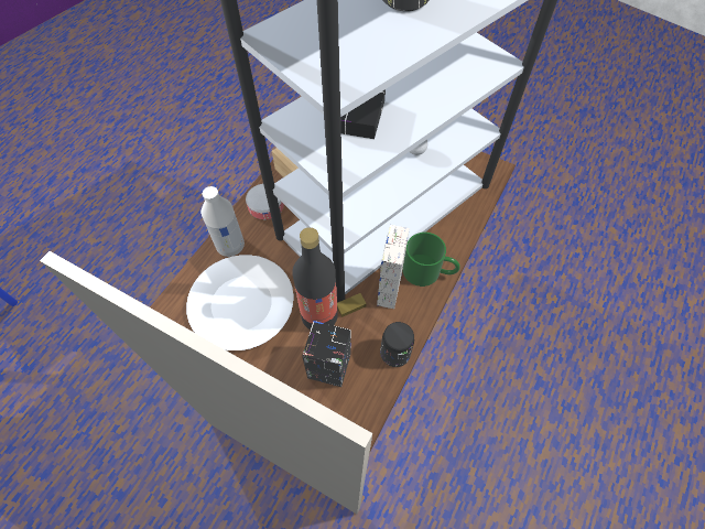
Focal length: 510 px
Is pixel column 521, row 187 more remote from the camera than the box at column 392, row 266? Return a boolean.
True
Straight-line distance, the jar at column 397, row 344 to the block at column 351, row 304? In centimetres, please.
16.5 cm
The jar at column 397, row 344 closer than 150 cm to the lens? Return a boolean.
True
